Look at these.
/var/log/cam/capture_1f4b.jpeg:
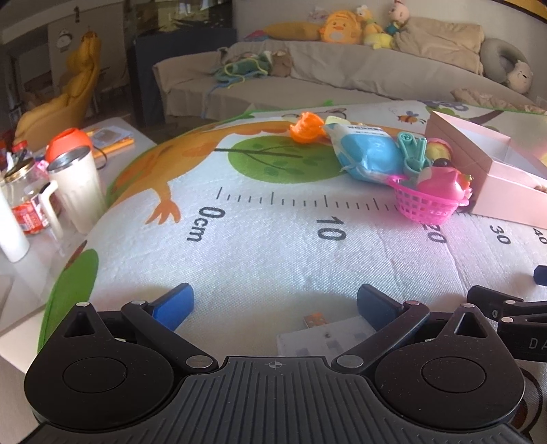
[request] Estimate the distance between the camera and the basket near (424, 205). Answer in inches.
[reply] 7.1
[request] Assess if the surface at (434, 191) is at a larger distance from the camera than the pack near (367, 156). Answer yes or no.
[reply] No
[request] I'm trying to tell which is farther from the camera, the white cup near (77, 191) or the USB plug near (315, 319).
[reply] white cup
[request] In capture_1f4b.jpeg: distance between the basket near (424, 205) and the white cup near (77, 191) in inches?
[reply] 17.9
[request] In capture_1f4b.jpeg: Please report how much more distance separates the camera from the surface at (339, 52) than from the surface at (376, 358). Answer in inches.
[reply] 44.6
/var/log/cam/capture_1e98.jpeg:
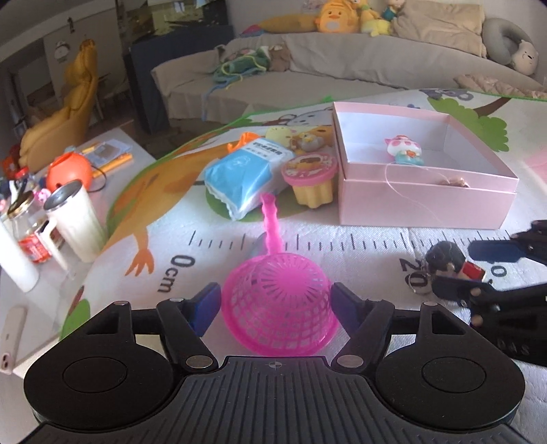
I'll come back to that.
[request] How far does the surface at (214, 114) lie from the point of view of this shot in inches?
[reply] 49.3
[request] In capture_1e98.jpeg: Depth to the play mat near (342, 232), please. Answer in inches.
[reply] 9.2
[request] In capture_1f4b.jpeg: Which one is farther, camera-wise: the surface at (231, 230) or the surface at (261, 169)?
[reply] surface at (261, 169)
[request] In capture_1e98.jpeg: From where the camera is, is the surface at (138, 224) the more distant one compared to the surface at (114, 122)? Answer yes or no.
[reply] No
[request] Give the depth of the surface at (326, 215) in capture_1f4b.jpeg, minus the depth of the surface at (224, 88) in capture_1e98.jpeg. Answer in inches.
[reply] -38.6
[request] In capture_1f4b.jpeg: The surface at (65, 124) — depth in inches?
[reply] 47.5
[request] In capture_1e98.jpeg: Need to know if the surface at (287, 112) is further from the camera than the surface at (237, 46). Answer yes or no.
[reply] No
